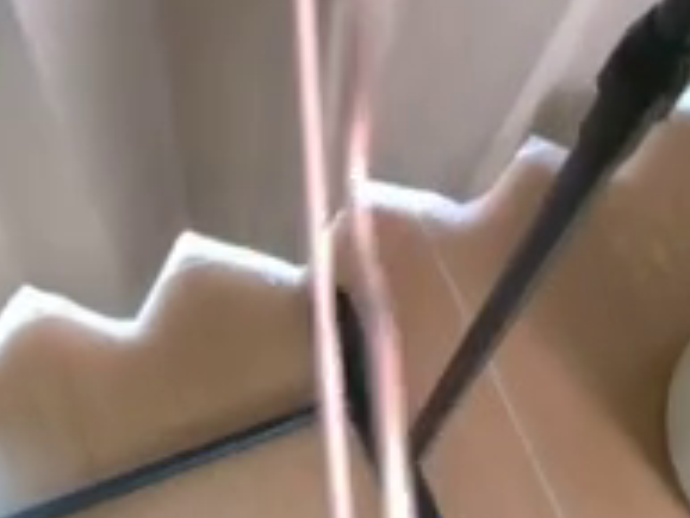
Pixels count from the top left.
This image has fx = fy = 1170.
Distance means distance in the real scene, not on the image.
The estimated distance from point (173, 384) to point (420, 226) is 33 cm.
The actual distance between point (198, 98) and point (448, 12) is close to 21 cm.
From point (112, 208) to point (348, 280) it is 36 cm.
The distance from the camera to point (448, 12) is 92 cm.
